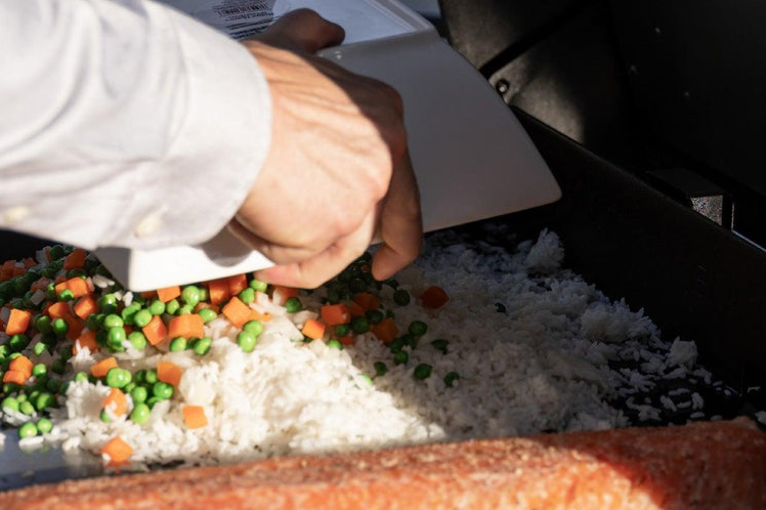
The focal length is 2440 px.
| the white plastic container depth (from camera) (meters) | 1.14 |
